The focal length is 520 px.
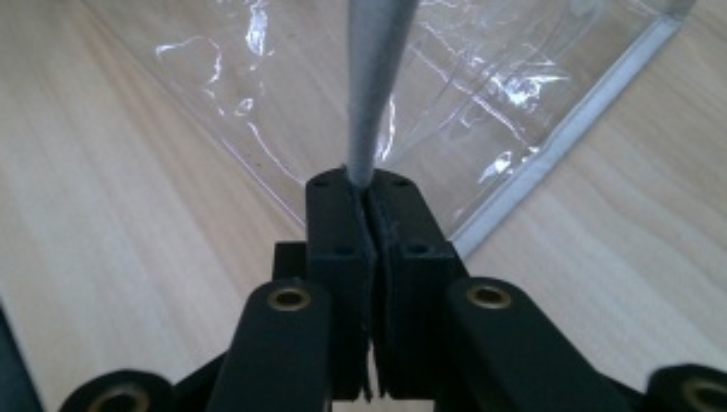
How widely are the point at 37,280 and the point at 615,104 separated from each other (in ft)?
0.845

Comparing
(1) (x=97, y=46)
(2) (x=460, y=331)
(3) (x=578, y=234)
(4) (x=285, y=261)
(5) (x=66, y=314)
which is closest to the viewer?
(2) (x=460, y=331)

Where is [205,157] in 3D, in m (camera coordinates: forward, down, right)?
(0.223, -0.021, -0.069)

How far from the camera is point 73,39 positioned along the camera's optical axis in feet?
0.799

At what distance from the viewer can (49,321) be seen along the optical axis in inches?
7.69

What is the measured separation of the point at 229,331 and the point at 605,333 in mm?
139

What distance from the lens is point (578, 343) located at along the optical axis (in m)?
0.202

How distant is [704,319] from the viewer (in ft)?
0.681

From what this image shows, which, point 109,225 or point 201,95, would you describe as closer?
point 109,225

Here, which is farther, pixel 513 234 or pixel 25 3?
pixel 25 3

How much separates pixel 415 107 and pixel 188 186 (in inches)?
4.16

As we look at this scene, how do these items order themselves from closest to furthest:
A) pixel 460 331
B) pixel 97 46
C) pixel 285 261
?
pixel 460 331, pixel 285 261, pixel 97 46

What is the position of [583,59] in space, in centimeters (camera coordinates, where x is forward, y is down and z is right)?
(24.9, -6.9, 10.1)

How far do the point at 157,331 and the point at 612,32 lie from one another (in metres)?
0.244

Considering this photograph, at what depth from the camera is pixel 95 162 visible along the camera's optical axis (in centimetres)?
22.0

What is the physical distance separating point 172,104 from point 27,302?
0.103m

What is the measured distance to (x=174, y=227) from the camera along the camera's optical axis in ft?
0.693

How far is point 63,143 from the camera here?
0.223m

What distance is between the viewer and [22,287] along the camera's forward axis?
0.199m

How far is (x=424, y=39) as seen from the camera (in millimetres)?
250

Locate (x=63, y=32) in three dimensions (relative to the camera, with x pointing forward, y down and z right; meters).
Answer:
(0.245, -0.088, -0.152)

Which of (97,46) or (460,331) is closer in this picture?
(460,331)

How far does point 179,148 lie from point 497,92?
14.5cm
